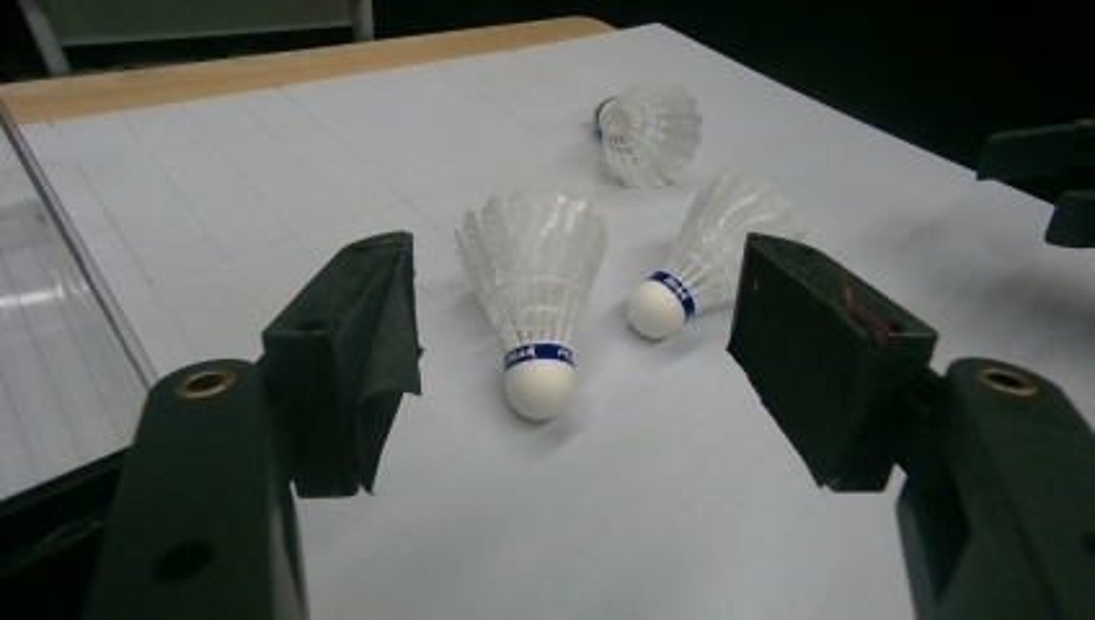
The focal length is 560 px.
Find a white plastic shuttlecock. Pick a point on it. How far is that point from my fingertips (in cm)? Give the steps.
Where the fingertips would meet: pixel (573, 286), depth ≈ 10.8 cm
White plastic shuttlecock: pixel (690, 288), depth ≈ 23.8 cm
Forward = object depth − fingertip depth = 23.8 − 10.8 = 13.0 cm
Right of the fingertips ≈ 5.5 cm
Down from the fingertips ≈ -0.5 cm
Straight-line distance = √(forward² + right² + down²) = √(13.0² + 5.5² + (-0.5)²) = 14.1 cm
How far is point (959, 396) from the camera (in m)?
0.069
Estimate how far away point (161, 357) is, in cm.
19.9
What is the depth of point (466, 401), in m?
0.208
